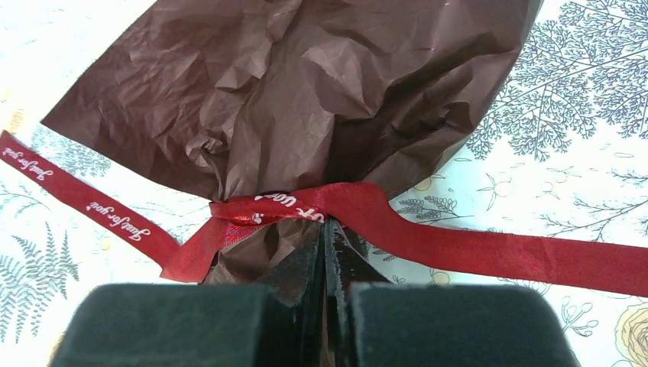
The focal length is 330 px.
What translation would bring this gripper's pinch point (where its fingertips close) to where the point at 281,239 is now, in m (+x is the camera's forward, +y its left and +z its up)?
(0.015, 0.022, -0.008)

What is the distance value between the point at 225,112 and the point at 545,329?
181 mm

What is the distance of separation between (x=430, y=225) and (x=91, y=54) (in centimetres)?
34.9

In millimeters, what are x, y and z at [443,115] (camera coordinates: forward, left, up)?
(166, -59, 36)

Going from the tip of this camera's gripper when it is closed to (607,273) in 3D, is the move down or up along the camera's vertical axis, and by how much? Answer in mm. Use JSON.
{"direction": "down", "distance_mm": 28}

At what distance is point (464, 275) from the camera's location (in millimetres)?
194

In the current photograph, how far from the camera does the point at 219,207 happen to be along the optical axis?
170 mm

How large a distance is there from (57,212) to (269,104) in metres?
0.266

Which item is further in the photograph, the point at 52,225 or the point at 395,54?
the point at 52,225

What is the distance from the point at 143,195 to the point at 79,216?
0.072 metres

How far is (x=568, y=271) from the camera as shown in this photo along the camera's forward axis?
0.180 metres

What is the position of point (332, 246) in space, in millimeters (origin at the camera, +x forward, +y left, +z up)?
(107, -2, -19)

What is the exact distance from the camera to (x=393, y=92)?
15.0 cm

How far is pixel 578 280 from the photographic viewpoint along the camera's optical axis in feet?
0.584

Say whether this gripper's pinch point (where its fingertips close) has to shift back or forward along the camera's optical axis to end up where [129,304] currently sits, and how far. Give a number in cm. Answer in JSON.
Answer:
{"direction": "back", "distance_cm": 11.7}

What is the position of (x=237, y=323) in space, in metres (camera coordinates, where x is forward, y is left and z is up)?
(0.031, 0.008, -0.013)

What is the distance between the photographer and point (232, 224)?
0.557 ft

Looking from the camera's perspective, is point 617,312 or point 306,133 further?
point 617,312

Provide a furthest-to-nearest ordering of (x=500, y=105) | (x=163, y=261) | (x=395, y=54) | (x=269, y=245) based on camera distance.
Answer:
(x=163, y=261), (x=500, y=105), (x=269, y=245), (x=395, y=54)

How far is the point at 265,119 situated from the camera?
159mm

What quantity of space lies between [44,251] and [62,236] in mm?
23

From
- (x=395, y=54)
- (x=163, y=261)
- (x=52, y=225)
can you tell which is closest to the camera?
(x=395, y=54)

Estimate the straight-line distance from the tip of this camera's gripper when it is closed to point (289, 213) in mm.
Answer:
18

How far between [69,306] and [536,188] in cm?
36.6

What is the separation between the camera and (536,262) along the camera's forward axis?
0.185 meters

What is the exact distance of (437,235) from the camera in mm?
198
